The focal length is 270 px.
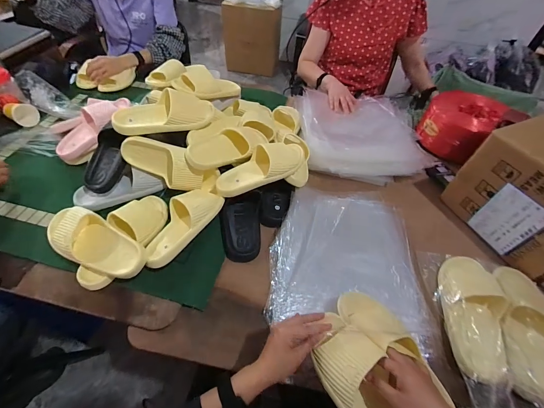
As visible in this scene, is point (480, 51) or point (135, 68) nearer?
point (135, 68)

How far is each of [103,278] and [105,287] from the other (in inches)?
0.74

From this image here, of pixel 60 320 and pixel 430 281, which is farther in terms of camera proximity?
pixel 60 320

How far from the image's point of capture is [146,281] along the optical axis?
0.576 meters

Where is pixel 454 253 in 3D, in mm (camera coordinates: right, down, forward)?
(445, 121, 662)

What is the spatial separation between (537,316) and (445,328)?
0.159m

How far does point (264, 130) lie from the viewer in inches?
31.22

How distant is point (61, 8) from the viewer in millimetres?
1066

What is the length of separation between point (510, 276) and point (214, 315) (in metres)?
0.639

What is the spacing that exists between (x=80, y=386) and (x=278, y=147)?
43.62 inches

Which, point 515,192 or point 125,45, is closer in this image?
point 515,192

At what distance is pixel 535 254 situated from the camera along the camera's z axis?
0.576 metres

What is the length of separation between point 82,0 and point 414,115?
138.3 centimetres

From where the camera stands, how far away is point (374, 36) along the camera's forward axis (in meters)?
1.003

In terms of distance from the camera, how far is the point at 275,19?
1.893m

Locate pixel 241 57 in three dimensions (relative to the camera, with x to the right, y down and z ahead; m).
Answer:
(-0.234, -1.121, 2.070)

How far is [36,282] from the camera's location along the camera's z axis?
1.873ft

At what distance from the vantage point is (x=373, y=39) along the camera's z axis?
1009mm

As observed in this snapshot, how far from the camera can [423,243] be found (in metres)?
0.689

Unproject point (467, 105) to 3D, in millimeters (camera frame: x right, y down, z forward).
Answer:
(609, -306, 845)

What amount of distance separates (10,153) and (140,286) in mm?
629

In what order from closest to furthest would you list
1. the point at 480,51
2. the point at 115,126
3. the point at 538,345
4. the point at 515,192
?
the point at 538,345, the point at 515,192, the point at 115,126, the point at 480,51

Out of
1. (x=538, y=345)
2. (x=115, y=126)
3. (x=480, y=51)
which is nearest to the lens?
(x=538, y=345)
